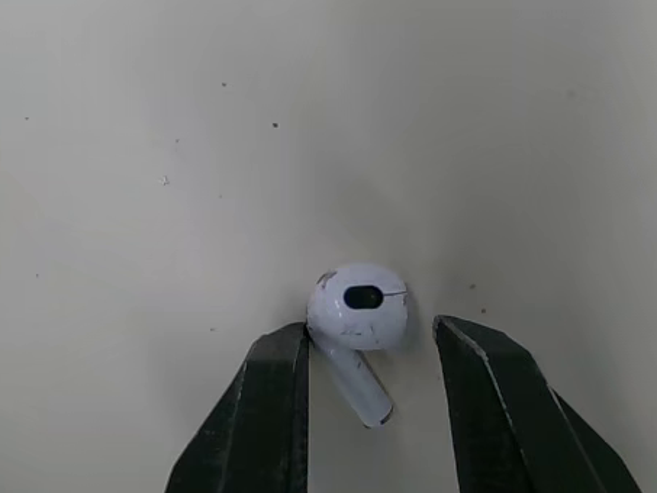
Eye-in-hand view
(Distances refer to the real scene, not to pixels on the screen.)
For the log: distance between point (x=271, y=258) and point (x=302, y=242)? 0.006m.
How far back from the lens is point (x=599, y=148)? 0.095m.
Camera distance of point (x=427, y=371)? 0.101m.
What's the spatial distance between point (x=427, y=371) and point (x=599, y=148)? 0.048m.
